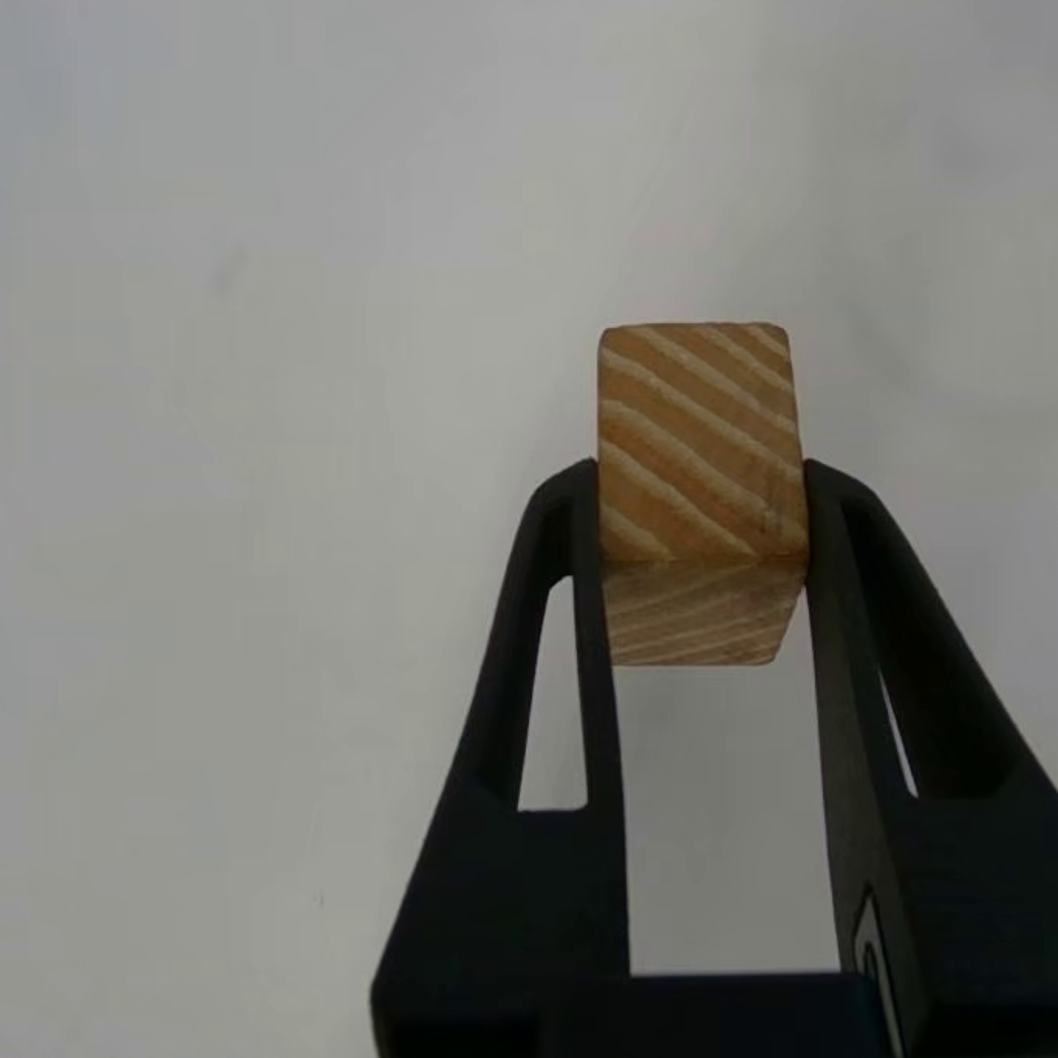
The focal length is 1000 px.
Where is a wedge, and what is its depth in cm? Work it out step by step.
Pixel: (698, 433)
Edge pixels: (599, 498), (804, 490)
Size in the image = sqrt((804 - 599)^2 + (498 - 490)^2) = 205 px
Actual size: about 2.5 cm
Distance = focal length * actual size / size in the image = 1000 * 2.5 / 205 = 12.2 cm
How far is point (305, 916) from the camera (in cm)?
30.5
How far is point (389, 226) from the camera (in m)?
0.27
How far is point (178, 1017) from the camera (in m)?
0.31
